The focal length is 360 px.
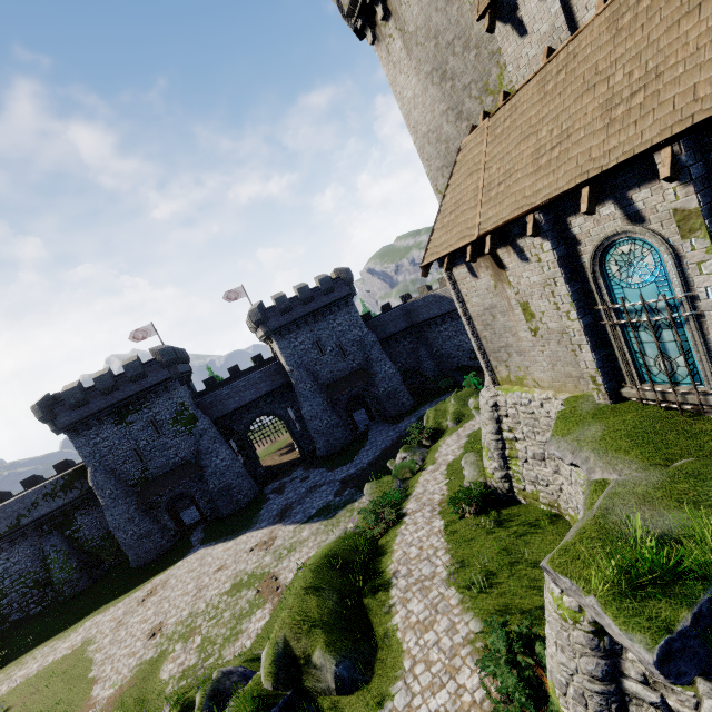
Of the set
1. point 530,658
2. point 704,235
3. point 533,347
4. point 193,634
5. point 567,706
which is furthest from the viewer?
point 193,634

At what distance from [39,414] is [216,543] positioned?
1852 cm

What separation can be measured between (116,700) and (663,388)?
87.1ft

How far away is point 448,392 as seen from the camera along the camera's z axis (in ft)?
129

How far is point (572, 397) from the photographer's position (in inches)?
430

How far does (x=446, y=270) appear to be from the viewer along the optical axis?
12797mm

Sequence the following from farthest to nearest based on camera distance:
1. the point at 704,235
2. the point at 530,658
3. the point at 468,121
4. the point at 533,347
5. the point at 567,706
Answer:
the point at 468,121, the point at 533,347, the point at 530,658, the point at 567,706, the point at 704,235

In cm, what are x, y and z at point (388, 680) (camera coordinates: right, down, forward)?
(93, 918, 1008)

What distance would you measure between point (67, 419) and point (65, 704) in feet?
65.7

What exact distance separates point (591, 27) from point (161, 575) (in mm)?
38027

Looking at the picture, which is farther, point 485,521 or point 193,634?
point 193,634

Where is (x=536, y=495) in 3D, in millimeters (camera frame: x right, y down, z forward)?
(6808, 5258, 13406)

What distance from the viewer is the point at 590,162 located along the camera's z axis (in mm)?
7496

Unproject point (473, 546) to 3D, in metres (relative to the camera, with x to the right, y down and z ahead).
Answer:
(4.26, 6.92, 12.91)

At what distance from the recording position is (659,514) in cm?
625

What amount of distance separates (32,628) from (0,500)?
13005mm

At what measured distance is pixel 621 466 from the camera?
777 cm

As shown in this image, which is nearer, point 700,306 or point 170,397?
point 700,306

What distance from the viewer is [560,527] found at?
12.1 m

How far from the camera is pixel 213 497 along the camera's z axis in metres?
34.8

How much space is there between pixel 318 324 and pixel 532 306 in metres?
29.1

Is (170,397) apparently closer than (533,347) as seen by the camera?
No

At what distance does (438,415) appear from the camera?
27922 millimetres
